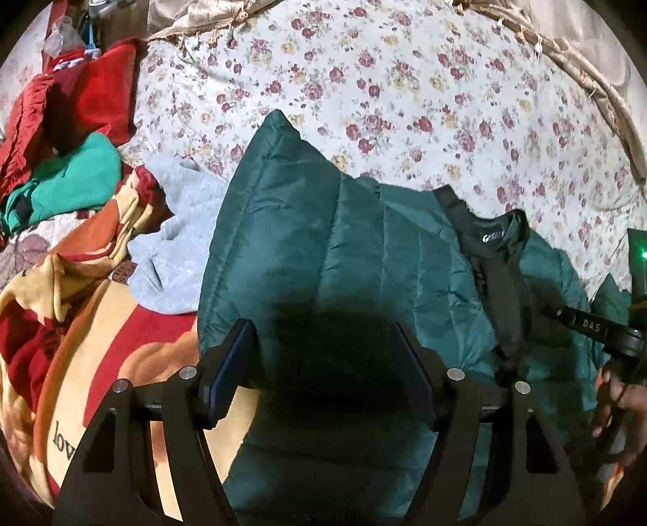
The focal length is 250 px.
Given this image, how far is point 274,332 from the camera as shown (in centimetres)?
12.5

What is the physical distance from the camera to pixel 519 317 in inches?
8.69

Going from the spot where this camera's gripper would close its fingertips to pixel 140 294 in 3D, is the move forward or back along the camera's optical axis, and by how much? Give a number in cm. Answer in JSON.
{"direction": "forward", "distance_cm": 9.2}

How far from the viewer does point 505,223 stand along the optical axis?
297 mm

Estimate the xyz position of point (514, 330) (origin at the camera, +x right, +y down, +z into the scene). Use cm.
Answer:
(21.7, 7.3, 21.1)

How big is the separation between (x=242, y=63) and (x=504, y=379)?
0.611 metres

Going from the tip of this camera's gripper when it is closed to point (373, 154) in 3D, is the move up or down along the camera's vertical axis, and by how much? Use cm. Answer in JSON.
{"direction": "up", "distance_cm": 19.7}

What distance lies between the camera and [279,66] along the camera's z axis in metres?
0.330

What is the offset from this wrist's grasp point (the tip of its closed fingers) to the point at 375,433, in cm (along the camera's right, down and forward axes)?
(3.8, 8.1, 1.1)

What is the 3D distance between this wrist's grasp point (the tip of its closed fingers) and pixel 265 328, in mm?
29

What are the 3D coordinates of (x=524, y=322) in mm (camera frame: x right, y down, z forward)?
(247, 69, 223)

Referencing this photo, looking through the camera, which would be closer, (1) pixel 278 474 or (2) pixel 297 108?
(1) pixel 278 474

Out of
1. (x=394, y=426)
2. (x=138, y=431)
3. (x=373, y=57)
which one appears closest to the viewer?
(x=138, y=431)

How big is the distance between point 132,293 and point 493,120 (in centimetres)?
57.1

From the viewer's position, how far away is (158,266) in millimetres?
255

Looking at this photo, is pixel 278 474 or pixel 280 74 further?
pixel 280 74

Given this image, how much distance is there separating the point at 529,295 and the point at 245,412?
35.6 centimetres

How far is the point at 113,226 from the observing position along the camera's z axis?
0.861 ft

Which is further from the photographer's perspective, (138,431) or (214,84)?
(214,84)

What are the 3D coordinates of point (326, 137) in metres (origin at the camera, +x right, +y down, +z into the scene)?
(0.008, -0.194, 0.345)

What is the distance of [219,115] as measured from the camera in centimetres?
36.0

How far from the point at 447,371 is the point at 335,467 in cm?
11.1

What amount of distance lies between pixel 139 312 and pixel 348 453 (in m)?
0.247

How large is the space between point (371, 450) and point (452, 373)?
0.107m

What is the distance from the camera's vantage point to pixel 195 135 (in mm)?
362

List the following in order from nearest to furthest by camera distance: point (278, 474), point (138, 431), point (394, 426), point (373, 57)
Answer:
1. point (138, 431)
2. point (278, 474)
3. point (394, 426)
4. point (373, 57)

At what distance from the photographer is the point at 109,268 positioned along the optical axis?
0.799 feet
